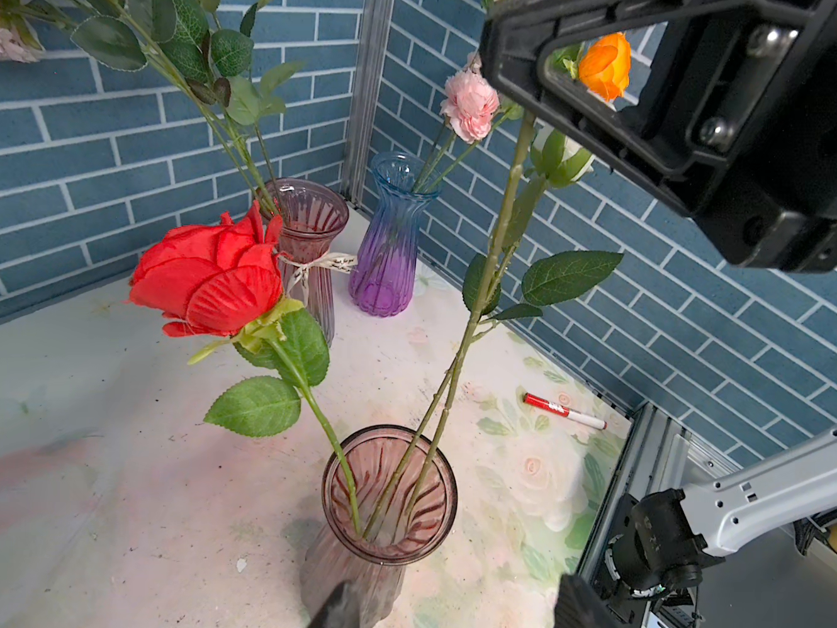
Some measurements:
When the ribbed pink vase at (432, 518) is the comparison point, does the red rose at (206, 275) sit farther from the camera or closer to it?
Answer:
closer
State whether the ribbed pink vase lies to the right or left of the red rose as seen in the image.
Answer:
right
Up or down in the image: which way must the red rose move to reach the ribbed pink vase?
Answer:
down
